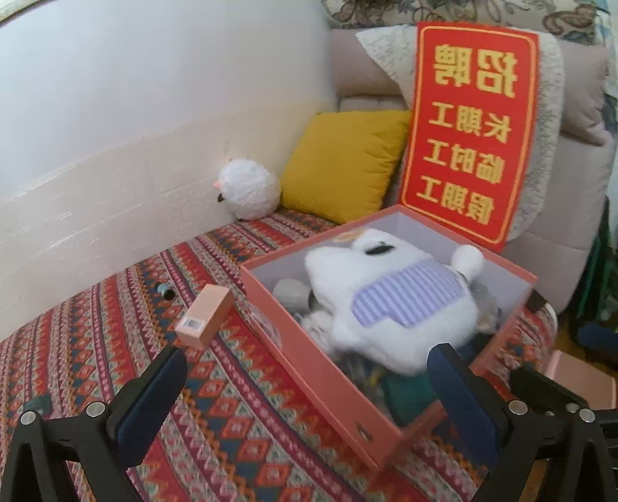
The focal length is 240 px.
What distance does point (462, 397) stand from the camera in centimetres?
6.2

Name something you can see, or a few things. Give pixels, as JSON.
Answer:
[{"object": "small peach carton", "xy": [205, 321]}, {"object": "yellow cushion", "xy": [344, 162]}, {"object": "salmon-pink box", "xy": [309, 359]}, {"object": "small dark cylinder", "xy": [166, 290]}, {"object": "red patterned cloth", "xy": [232, 425]}, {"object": "round white fluffy toy", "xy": [247, 189]}]

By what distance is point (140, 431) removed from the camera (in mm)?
45
